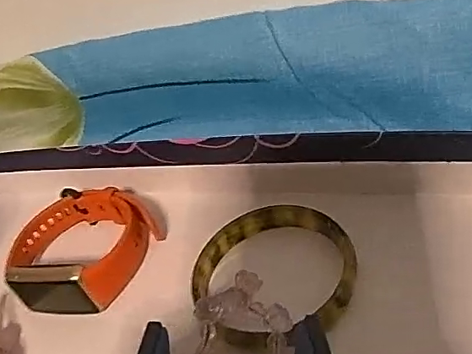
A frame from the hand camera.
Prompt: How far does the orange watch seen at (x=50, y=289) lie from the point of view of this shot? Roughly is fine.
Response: 20 cm

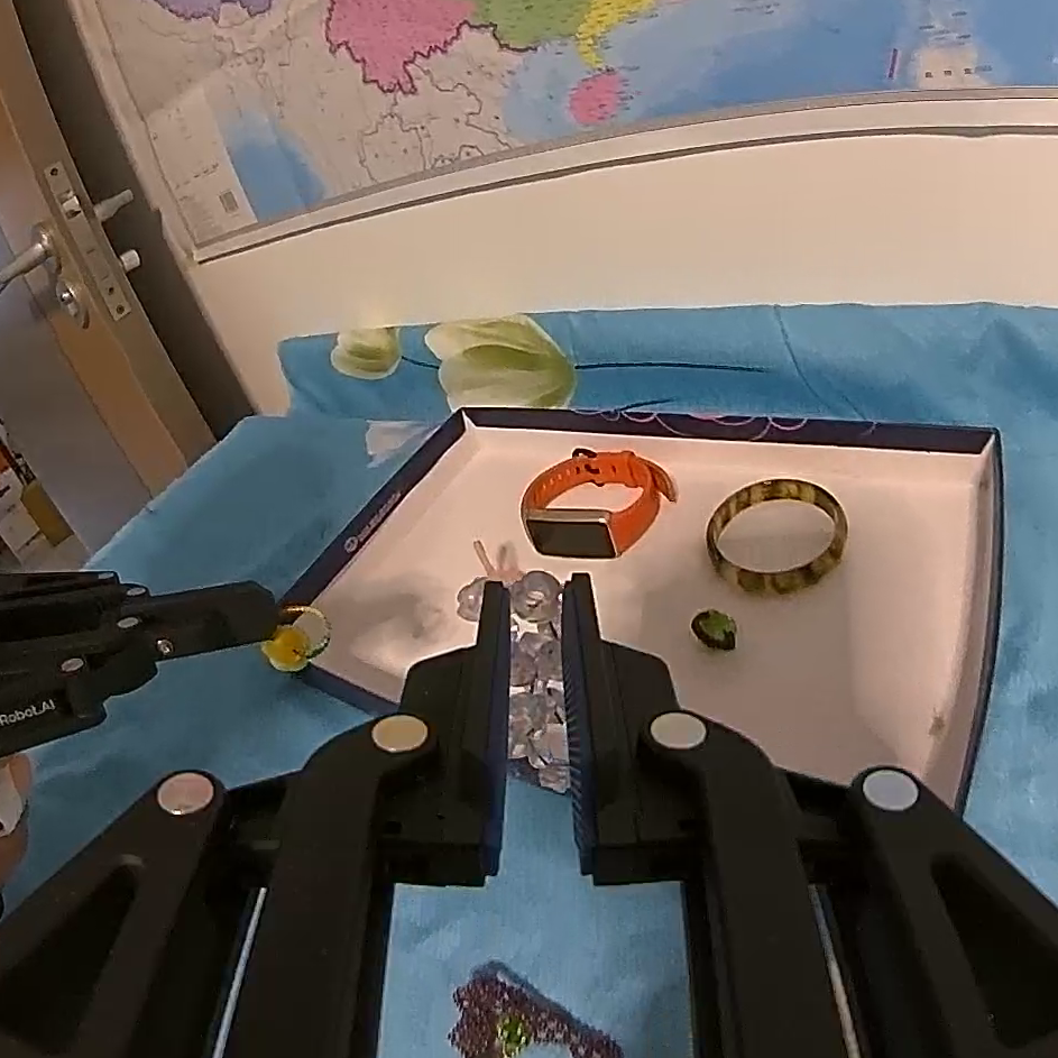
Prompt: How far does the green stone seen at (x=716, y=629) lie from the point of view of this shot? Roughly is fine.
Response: 24 cm

